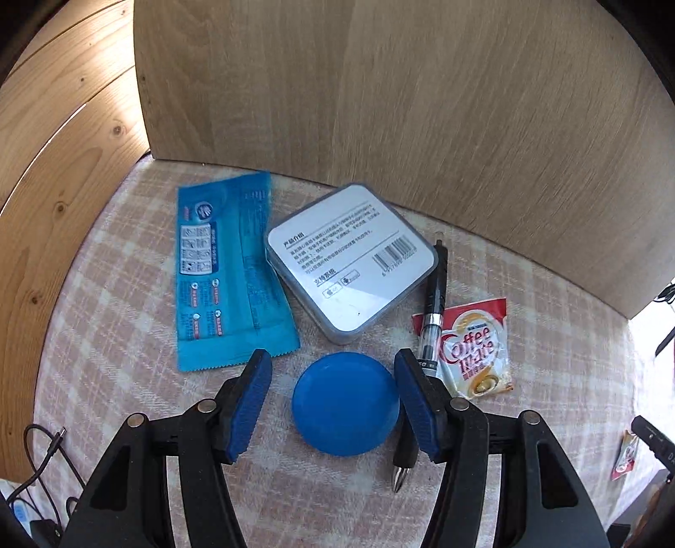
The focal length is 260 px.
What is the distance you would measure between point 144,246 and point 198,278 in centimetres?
6.1

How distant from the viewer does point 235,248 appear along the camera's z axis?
13.4cm

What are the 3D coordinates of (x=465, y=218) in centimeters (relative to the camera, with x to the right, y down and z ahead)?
(8.5, -4.5, 15.2)

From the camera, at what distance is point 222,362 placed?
113mm

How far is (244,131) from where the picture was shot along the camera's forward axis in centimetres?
13.7

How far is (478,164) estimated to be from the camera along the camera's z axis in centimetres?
11.9

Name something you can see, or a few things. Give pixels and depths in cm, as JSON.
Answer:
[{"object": "Coffee mate sachet", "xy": [474, 350], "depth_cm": 11.9}, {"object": "blue foil wrapper", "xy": [228, 274], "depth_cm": 12.8}, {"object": "white barcode label", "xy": [352, 257], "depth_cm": 11.8}, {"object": "wooden panel", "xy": [379, 105], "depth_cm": 11.0}, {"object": "round blue disc", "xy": [346, 404], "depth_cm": 9.7}, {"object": "black gel pen", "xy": [432, 312], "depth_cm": 11.9}]

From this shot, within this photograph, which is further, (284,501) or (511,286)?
(511,286)

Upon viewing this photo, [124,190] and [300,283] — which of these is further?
[124,190]

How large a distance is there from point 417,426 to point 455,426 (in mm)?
15

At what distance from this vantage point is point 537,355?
133 mm

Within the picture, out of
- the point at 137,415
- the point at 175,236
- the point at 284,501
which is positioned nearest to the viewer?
the point at 137,415

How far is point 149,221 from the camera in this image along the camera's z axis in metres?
0.149

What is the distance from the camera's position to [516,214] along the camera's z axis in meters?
0.135

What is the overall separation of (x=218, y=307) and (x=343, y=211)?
0.259 ft

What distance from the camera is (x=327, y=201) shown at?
0.416ft

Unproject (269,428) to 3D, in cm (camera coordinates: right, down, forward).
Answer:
(-3.2, 6.9, 11.0)

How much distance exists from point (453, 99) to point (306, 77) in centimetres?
7.6
